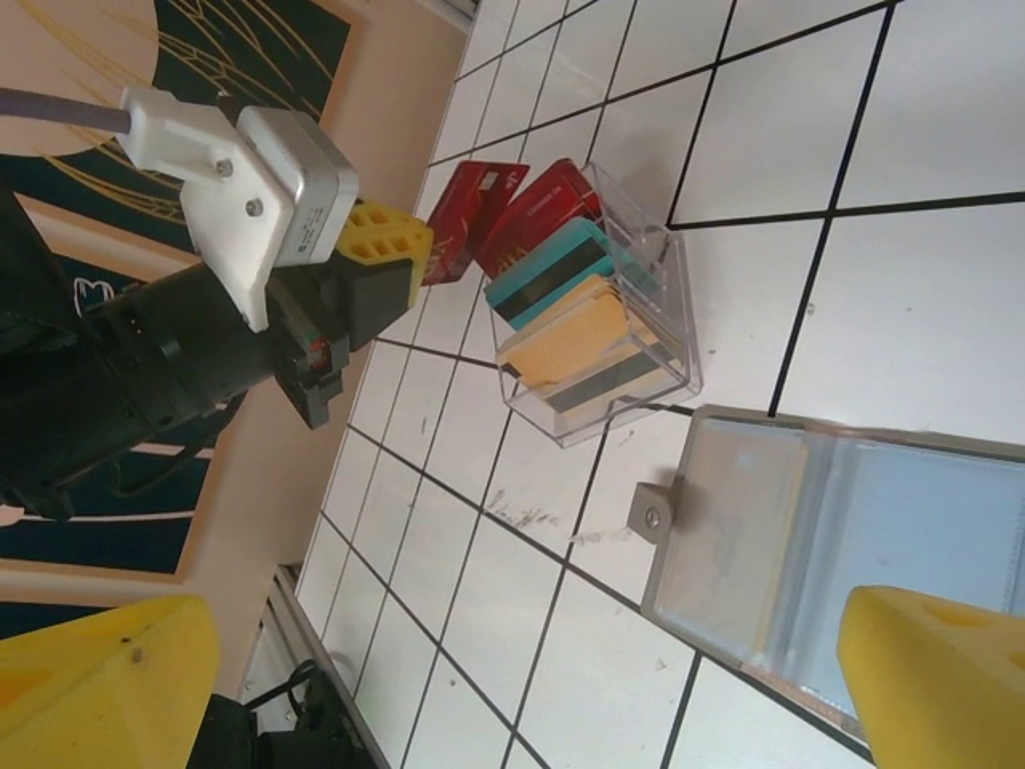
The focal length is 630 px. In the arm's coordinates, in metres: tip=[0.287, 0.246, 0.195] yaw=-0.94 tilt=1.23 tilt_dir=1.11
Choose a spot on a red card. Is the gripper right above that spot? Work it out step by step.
Red card: pixel (561, 196)
Spot straight below the gripper: (1006, 684)
Gap right in the picture ≈ -0.095 m
Gap up in the picture ≈ 0.239 m
Picture right, in the arm's axes = (cos(yaw), sin(yaw)) = (cos(-0.94), sin(-0.94)) = (0.590, -0.808)
Picture up, in the arm's axes = (-sin(yaw), cos(yaw)) = (0.808, 0.590)
Move = gap right * picture right + gap up * picture up = -0.095 * (0.590, -0.808) + 0.239 * (0.808, 0.590) = (0.137, 0.218) m
Target = tip + move = (0.287, 0.246) + (0.137, 0.218) = (0.424, 0.464) m
Length of the move = sqrt(0.137^2 + 0.218^2) = 0.257 m
Lined up (within 0.02 m)? 0.257 >= 0.02, so no
